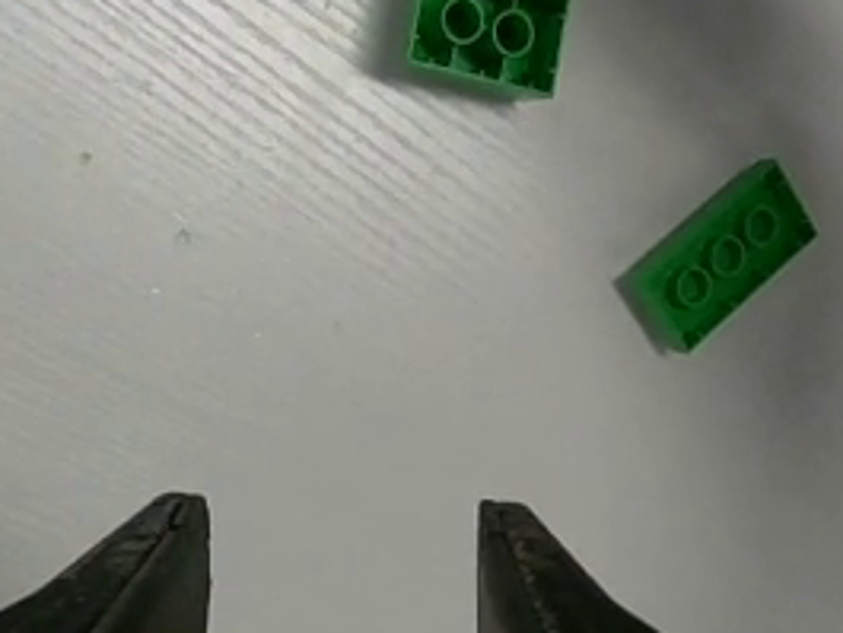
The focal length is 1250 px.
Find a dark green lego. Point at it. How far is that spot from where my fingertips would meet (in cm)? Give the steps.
Where the fingertips would meet: pixel (338, 525), depth ≈ 14.9 cm
Dark green lego: pixel (488, 23), depth ≈ 36.3 cm
Ahead = object depth - fingertip depth = 36.3 - 14.9 = 21.4 cm
Right of the fingertips ≈ 3.6 cm
Down from the fingertips ≈ -12.1 cm
Straight-line distance = √(ahead² + right² + down²) = √(21.4² + 3.6² + (-12.1)²) = 24.8 cm
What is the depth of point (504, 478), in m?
0.405
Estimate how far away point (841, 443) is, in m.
0.452
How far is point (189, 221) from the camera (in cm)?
35.5
